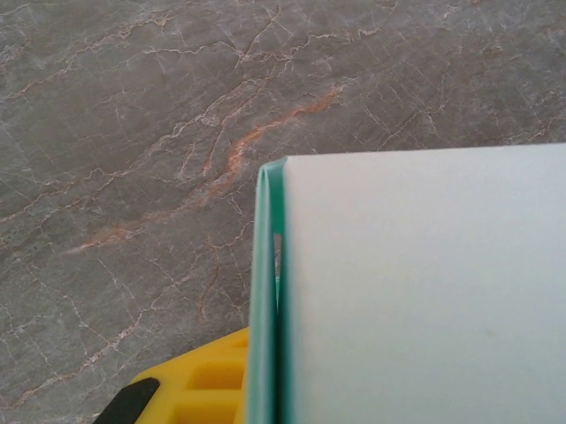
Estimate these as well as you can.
Question: Need the closer of pixel [206, 15] and pixel [126, 203] to the camera.
Options: pixel [206, 15] | pixel [126, 203]
Answer: pixel [126, 203]

Question: Need the closer of pixel [199, 45] and pixel [41, 208] to the camera.
Options: pixel [199, 45] | pixel [41, 208]
Answer: pixel [41, 208]

Question: Need the closer of pixel [83, 123] and pixel [411, 18] to the camera.
Options: pixel [83, 123] | pixel [411, 18]
Answer: pixel [83, 123]

Question: camera to pixel [114, 142] distance pls
Options: 19cm | 4cm | 9cm | 40cm
Answer: 19cm

Question: How far does pixel [114, 142] sit from pixel [41, 208]?
Options: 3cm | 10cm | 5cm | 20cm
Answer: 5cm

